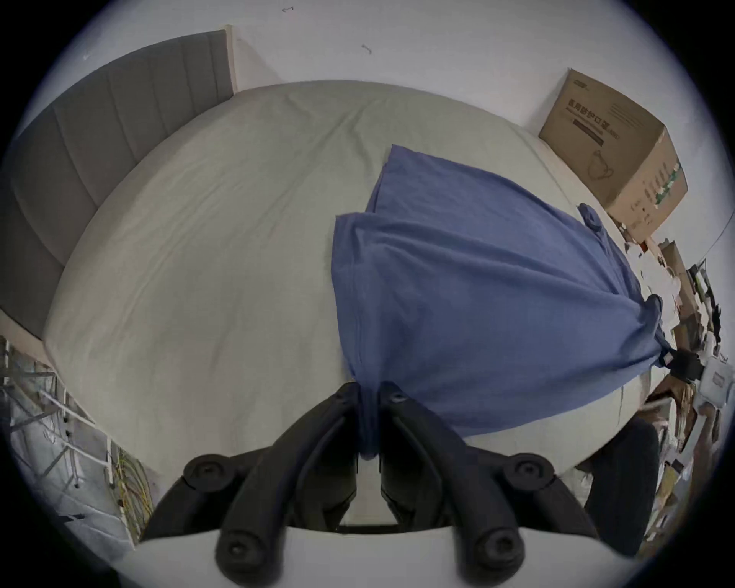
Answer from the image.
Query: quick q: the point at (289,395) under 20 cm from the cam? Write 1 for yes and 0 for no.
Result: 1
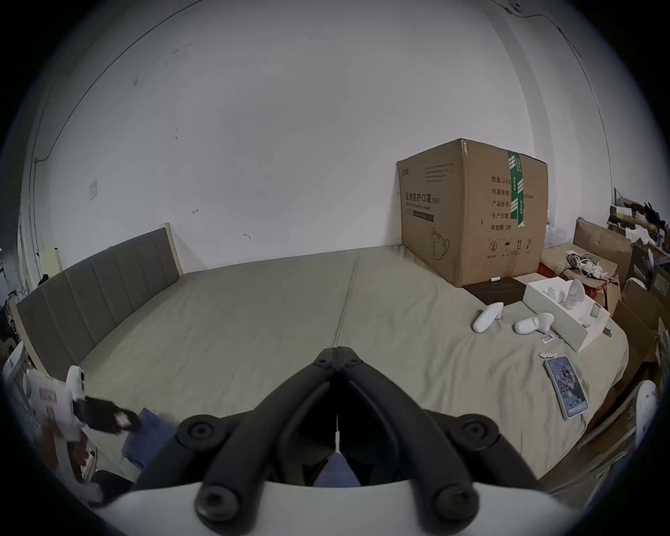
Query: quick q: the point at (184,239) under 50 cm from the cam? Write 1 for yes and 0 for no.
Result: 0
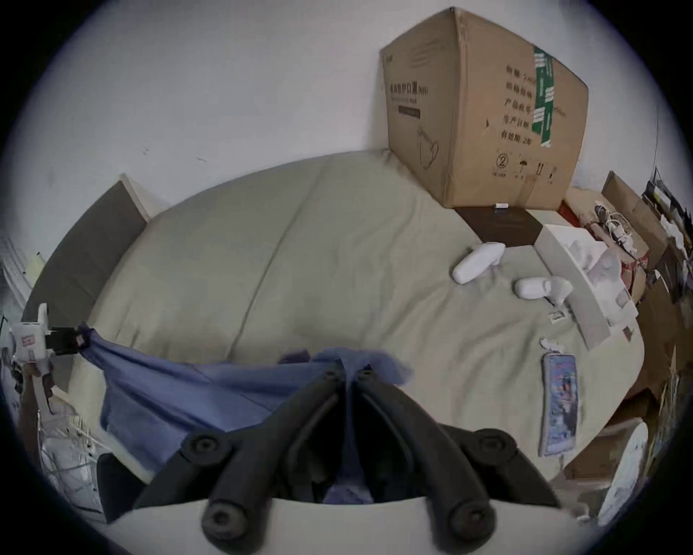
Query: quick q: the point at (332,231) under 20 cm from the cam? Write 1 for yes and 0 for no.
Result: 0
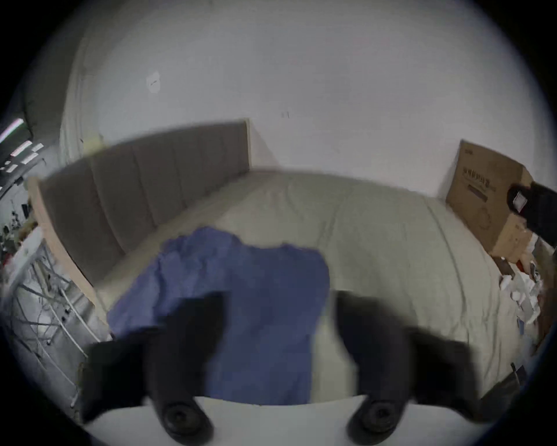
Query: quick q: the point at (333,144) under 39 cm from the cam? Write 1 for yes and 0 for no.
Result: 0
